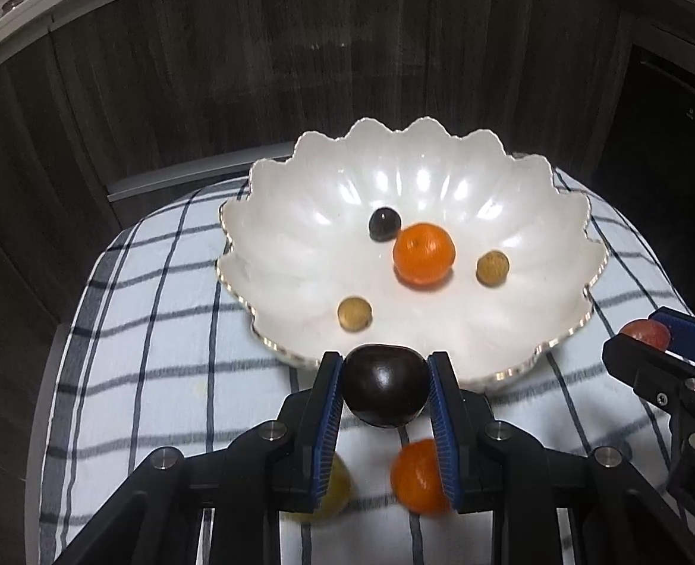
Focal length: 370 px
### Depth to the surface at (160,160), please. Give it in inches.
21.3

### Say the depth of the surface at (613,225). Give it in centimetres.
31.2

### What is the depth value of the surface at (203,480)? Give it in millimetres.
68

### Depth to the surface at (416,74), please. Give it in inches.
19.7

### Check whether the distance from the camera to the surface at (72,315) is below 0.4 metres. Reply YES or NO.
NO.

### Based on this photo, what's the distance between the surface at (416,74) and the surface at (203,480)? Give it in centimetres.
58.7

